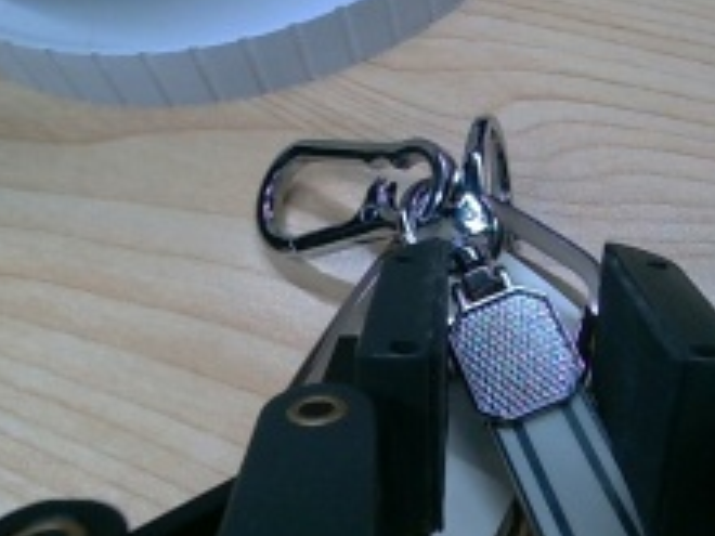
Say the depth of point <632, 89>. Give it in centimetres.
about 14.1 centimeters
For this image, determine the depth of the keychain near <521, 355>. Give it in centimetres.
about 9.0 centimeters
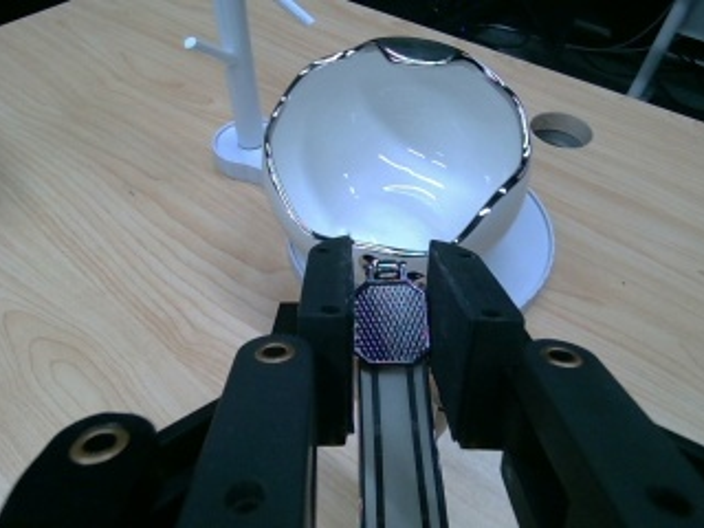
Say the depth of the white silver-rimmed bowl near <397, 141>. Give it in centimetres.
about 29.7 centimeters
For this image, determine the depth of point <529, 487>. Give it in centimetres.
about 7.0 centimeters
